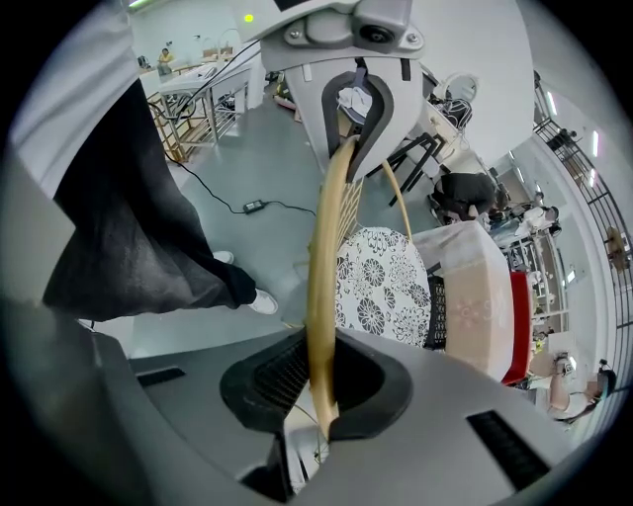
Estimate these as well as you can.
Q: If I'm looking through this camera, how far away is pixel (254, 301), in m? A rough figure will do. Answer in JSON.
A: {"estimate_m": 0.68}
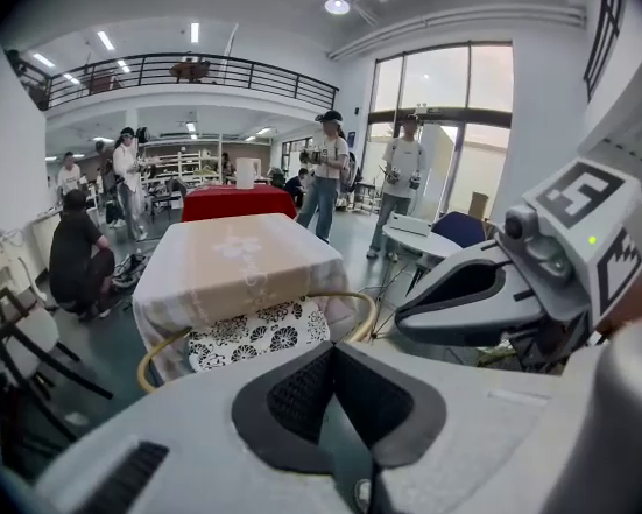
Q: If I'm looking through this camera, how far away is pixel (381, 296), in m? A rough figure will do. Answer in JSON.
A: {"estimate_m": 1.51}
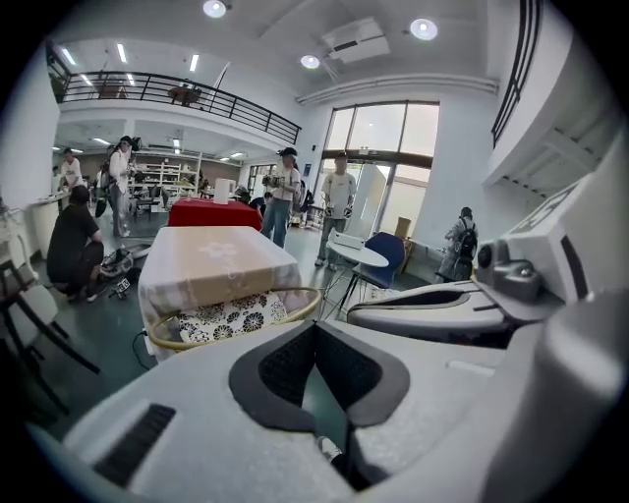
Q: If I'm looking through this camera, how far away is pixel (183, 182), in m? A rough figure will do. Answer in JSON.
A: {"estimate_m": 3.07}
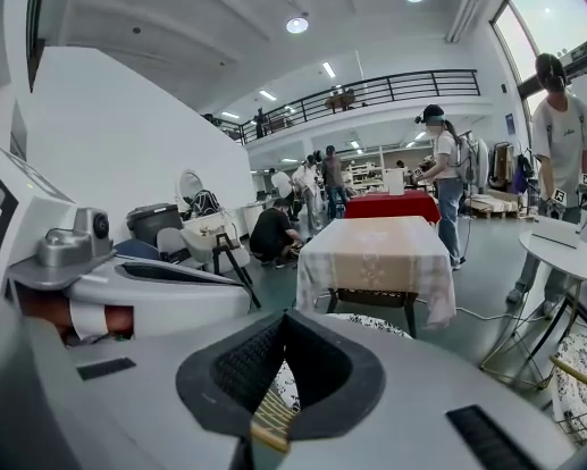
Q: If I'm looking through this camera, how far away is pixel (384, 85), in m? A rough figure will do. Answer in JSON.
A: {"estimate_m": 3.31}
